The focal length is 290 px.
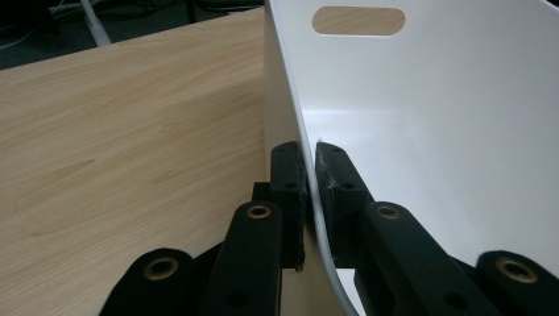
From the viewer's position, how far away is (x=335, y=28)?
454 mm

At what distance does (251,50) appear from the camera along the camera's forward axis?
39.3 centimetres

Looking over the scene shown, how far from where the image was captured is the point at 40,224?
0.712 ft

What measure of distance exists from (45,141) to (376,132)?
1.062ft

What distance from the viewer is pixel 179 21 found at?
1.657 m

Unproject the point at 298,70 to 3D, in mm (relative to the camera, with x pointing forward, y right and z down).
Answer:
(279, 20, -86)

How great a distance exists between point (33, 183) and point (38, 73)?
173mm

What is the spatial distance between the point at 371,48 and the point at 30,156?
0.330 m

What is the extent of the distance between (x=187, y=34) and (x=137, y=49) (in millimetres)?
73

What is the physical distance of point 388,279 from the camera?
5.8 centimetres

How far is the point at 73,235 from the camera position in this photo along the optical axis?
21.3 cm

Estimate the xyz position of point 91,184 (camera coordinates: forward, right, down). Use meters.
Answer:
(0.242, -0.159, 0.023)

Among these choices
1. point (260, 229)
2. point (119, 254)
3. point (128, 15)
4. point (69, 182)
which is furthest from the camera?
point (128, 15)

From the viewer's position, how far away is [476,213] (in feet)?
0.777

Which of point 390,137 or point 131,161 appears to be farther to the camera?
point 390,137

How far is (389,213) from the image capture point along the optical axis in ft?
0.238

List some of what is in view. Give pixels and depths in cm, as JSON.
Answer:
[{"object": "thin side wall", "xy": [310, 171], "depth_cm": 9.2}]

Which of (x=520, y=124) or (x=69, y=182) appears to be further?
(x=69, y=182)
